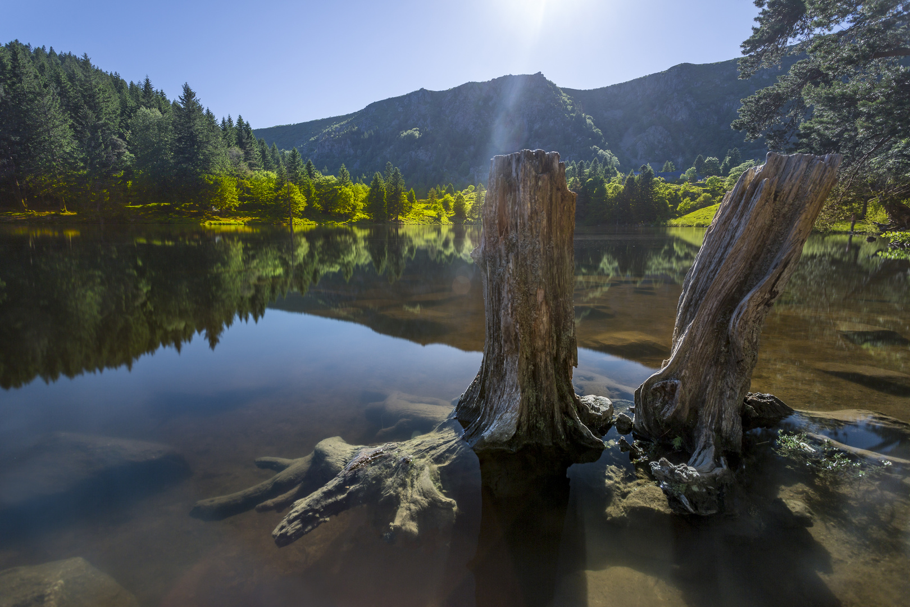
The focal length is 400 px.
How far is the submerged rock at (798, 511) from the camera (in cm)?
407.0
